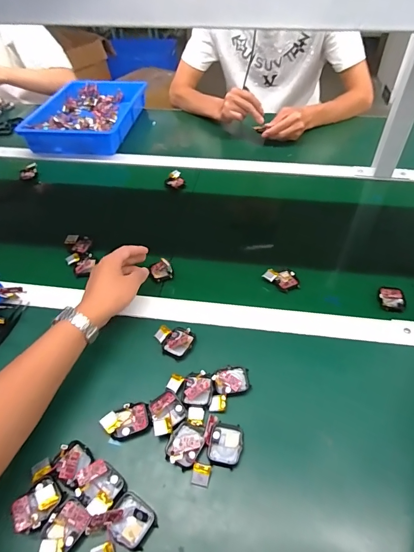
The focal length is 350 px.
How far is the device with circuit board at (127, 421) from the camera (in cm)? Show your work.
Edge pixels: (105, 432), (147, 410)
Real size ≈ 5.7 cm
Size in pixels = sqrt((147 - 105)^2 + (432 - 410)^2) = 47 px
Depth = focal length * real size / size in pixels = 350 * 5.7 / 47 = 42.4 cm
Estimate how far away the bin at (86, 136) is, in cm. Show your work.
Edge pixels: (19, 123), (133, 126)
Real size ≈ 30.3 cm
Size in pixels = sqrt((133 - 19)^2 + (126 - 123)^2) = 114 px
Depth = focal length * real size / size in pixels = 350 * 30.3 / 114 = 93.0 cm
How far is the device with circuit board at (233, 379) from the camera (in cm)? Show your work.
Edge pixels: (212, 380), (249, 380)
Real size ≈ 4.8 cm
Size in pixels = 249 - 212 = 37 px
Depth = focal length * real size / size in pixels = 350 * 4.8 / 37 = 45.4 cm
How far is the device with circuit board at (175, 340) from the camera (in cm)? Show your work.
Edge pixels: (154, 337), (195, 337)
Real size ≈ 5.9 cm
Size in pixels = 195 - 154 = 41 px
Depth = focal length * real size / size in pixels = 350 * 5.9 / 41 = 50.4 cm
